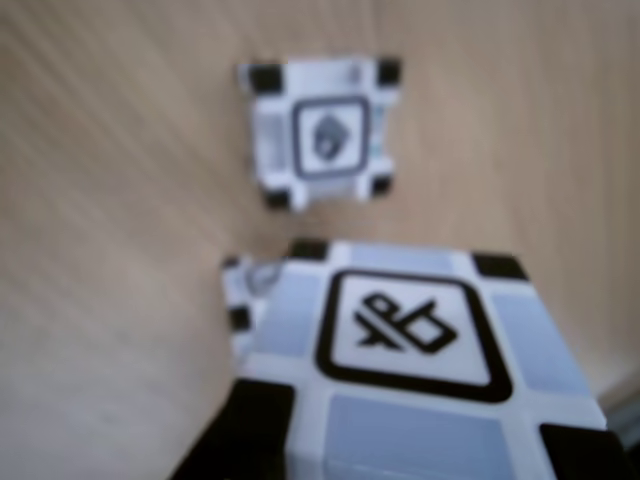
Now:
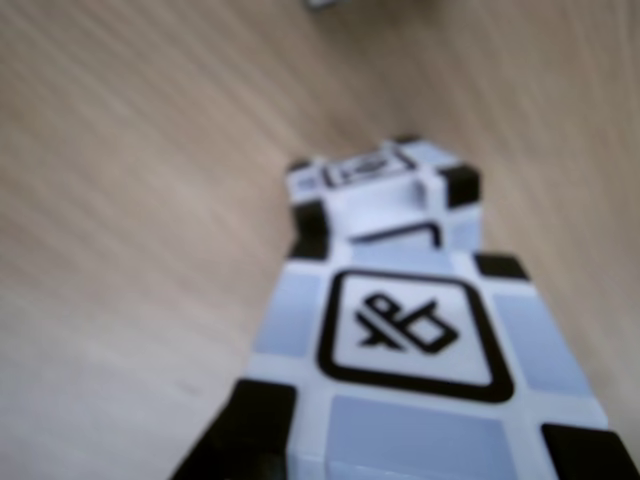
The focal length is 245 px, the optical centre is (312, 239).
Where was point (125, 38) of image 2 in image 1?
out of view
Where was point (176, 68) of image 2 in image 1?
out of view
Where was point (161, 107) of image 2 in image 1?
out of view
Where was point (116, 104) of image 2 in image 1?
out of view
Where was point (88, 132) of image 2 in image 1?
out of view
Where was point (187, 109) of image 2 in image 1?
out of view
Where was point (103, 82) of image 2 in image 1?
out of view
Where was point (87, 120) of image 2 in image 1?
out of view
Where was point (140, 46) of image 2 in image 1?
out of view
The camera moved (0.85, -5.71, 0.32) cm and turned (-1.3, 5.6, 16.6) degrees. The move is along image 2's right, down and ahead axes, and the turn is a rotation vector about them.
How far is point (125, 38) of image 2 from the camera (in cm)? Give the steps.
In image 1: out of view, so can't triangulate
Depth by eye ≈ 8.9 cm
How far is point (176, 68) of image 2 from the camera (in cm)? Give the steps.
In image 1: out of view, so can't triangulate
Depth by eye ≈ 9.5 cm
